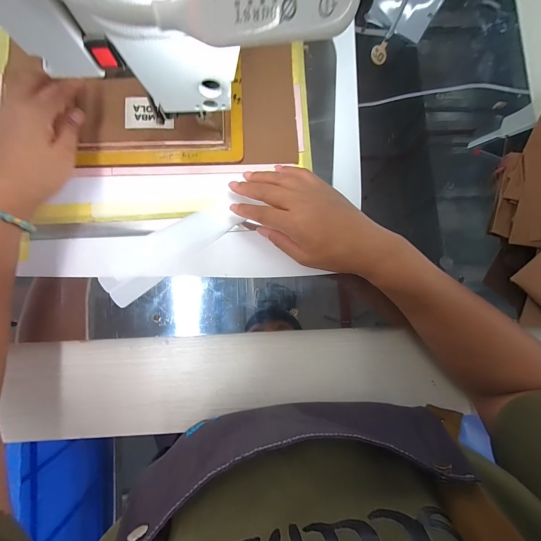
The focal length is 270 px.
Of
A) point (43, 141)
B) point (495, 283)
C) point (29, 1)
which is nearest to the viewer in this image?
point (29, 1)

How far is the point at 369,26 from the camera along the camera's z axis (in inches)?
37.37

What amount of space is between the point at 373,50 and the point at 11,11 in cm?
123.6

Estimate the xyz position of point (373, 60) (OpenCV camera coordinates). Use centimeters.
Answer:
(40.2, -82.4, 104.4)

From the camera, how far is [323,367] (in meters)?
0.318

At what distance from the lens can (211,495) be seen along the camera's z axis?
0.182 metres

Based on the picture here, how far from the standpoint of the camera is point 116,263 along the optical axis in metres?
0.311

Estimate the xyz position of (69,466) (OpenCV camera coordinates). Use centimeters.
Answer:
(-34.0, 33.1, 45.0)

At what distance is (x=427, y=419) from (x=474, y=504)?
0.212ft

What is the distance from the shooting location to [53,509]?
0.409 meters

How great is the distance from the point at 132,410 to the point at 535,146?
1.863 feet

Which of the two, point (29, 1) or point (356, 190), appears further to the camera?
point (356, 190)

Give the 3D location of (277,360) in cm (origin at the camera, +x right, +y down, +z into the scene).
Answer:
(0.8, 11.0, 32.4)

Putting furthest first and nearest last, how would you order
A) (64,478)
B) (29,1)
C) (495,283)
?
(64,478) > (495,283) > (29,1)

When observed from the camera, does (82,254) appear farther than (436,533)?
Yes

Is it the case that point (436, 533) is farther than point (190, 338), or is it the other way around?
point (190, 338)

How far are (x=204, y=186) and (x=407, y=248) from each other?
0.240 meters

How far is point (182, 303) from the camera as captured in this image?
313mm

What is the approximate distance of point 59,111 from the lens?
273 millimetres

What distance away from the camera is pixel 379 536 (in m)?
0.158

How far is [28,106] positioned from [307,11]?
271 mm

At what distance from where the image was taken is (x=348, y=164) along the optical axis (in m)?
0.335

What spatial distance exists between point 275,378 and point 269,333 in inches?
2.11
